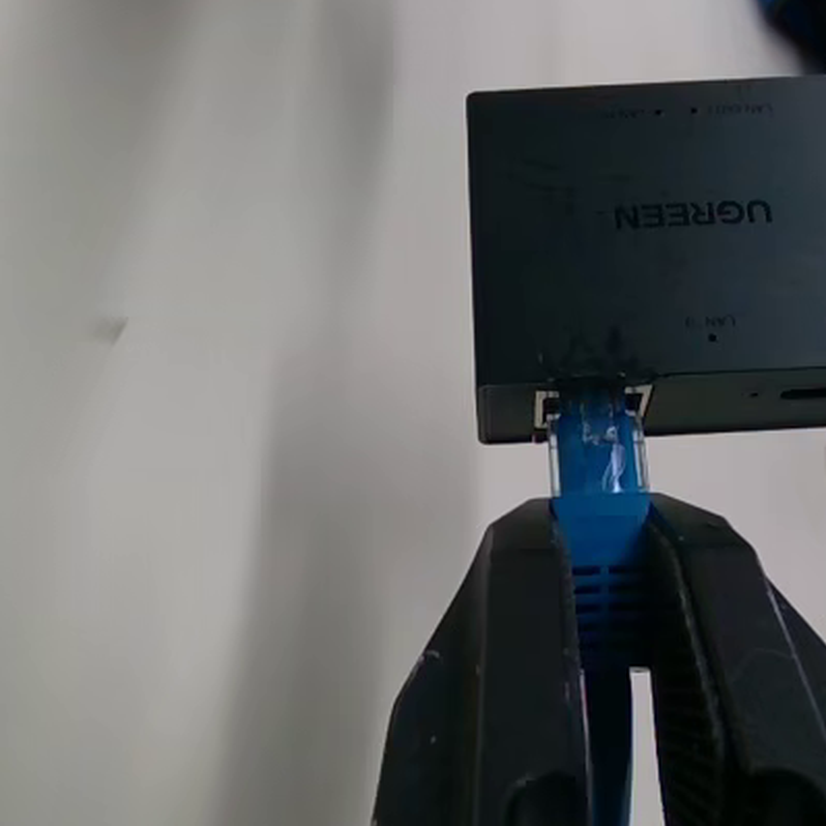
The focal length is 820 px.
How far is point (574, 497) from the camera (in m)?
0.092
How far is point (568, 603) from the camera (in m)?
0.071
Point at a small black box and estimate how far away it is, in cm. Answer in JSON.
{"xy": [698, 243], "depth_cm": 10.2}
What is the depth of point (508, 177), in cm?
10.6
